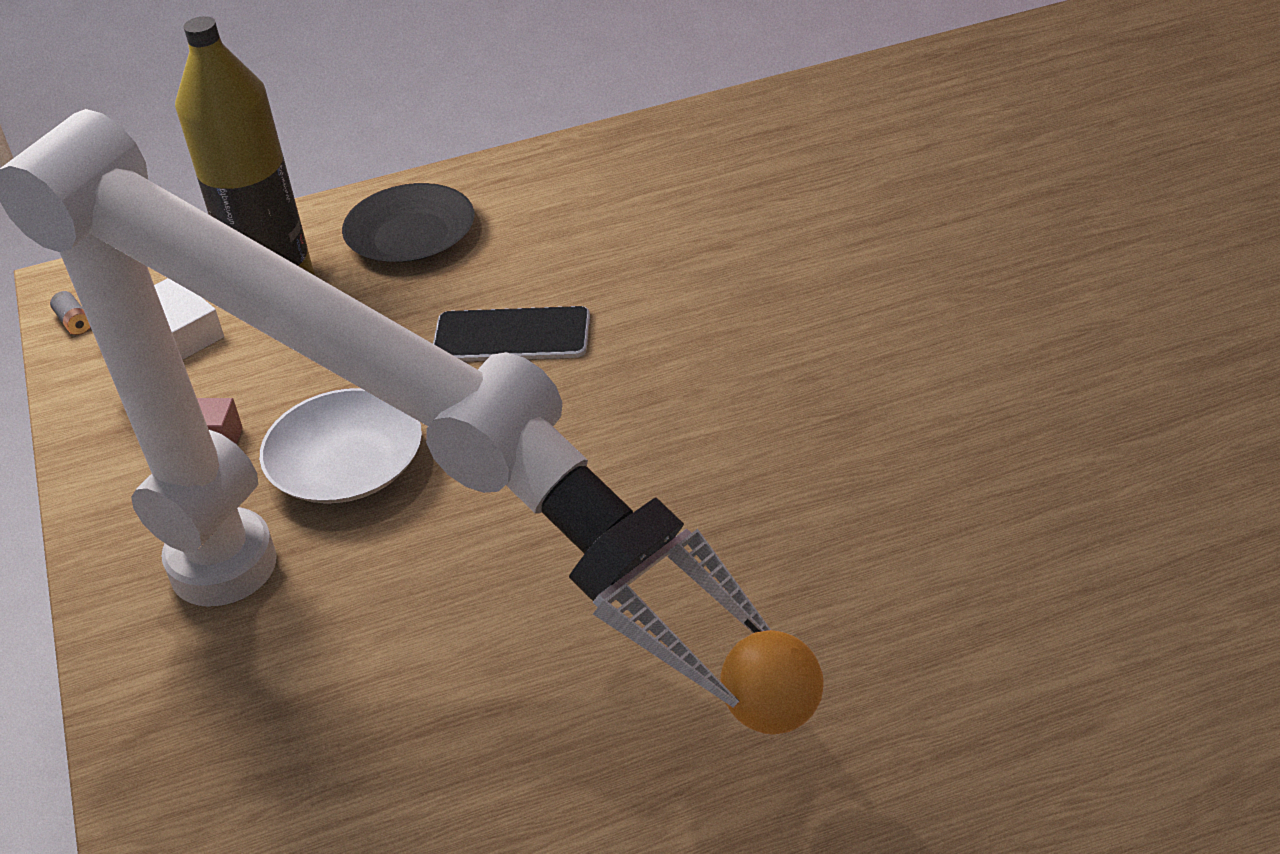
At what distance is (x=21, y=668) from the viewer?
2.27m

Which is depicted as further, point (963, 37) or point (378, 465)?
point (963, 37)

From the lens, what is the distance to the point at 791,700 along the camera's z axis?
1.14 metres

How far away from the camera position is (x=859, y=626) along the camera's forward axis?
135.9 cm

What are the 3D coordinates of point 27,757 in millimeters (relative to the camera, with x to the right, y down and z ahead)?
(-798, 431, 2155)

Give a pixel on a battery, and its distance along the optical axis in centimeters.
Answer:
(70, 312), 171.7 centimeters

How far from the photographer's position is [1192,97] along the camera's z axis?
1894 mm

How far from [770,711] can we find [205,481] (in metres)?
0.52

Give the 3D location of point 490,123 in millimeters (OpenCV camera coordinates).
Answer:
(-289, -587, 3201)

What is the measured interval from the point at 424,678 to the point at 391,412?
0.31m

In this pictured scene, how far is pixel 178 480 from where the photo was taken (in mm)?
1352

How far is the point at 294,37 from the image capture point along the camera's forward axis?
351.2 cm

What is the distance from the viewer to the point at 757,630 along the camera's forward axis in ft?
3.97

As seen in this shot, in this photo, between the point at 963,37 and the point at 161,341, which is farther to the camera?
the point at 963,37

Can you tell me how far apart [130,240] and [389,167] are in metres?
1.98

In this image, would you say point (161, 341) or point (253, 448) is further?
point (253, 448)

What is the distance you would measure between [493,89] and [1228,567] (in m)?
2.22

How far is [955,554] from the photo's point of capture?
1.41m

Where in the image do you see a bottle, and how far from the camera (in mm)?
(237,146), 1601 mm
